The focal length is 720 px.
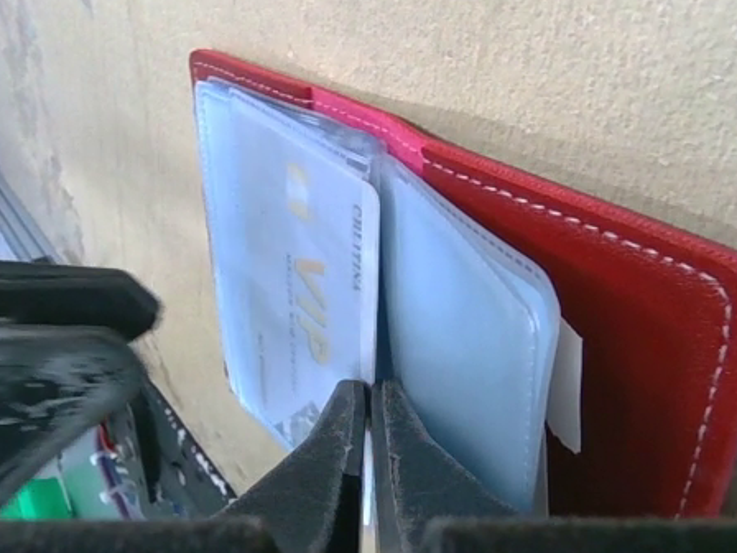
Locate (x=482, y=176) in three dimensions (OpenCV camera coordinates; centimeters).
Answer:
(1.8, -1.5, 11.3)

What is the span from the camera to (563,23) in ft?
0.32

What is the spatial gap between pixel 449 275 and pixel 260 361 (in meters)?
0.09

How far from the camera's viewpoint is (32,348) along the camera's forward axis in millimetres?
123

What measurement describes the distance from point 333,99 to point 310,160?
0.044 ft

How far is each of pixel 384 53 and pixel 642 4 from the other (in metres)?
0.05

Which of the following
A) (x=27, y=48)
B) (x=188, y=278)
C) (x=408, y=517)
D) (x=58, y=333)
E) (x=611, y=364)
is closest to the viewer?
(x=408, y=517)

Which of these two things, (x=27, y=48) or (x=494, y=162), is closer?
(x=494, y=162)

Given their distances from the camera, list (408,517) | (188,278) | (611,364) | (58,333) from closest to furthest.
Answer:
(408,517), (611,364), (58,333), (188,278)

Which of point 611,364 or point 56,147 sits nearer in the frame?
point 611,364

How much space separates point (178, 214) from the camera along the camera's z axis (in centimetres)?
24.8

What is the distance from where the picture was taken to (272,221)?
0.16 metres

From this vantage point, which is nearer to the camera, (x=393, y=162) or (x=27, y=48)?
(x=393, y=162)

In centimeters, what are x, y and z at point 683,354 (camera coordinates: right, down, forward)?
(4.1, 1.0, 9.1)

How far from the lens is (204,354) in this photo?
0.890 ft

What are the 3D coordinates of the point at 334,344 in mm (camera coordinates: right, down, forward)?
(-7, 15, 155)

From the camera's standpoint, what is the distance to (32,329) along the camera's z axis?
126mm

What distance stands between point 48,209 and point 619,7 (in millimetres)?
428

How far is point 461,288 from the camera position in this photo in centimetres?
11.6

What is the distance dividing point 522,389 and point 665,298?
0.086 feet

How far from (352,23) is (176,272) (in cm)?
15.8

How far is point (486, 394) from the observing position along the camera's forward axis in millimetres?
116

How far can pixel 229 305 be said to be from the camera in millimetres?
202
